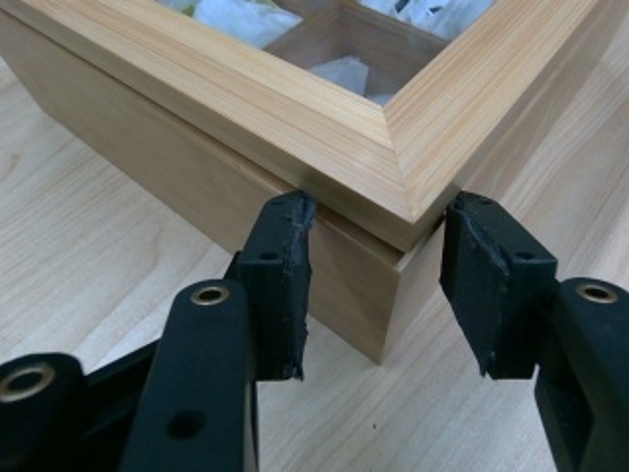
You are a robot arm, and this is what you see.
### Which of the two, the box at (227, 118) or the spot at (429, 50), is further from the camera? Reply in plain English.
Probably the spot at (429, 50).

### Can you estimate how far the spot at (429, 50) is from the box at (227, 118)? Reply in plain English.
Straight line: 0.076 m.

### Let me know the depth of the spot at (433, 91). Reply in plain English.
About 0.098 m.

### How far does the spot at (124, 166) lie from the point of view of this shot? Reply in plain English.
Roughly 0.206 m.

